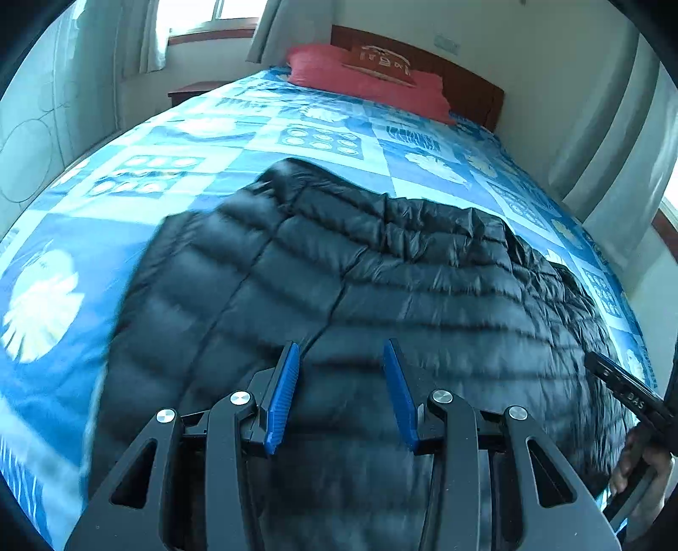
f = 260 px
Operator: What's the as-the-crow-flies distance from the bed at pixel [237, 140] to the wooden headboard at pixel [466, 80] (mm)?
Robot: 1508 mm
Operator: How much distance separates the camera from the red pillow at pixel [364, 80] (mm)?
Robot: 874 mm
Operator: Compare the depth of the bed at pixel [237, 140] and the wooden headboard at pixel [466, 80]. Which is farther?
Robot: The wooden headboard
Operator: Figure out whether pixel [235, 237] or pixel [426, 207] is nearer the camera.
Robot: Pixel [235, 237]
Operator: I want to know how far the red pillow at pixel [364, 80] is from pixel [182, 135]. Give it in mm.
Robot: 900 mm
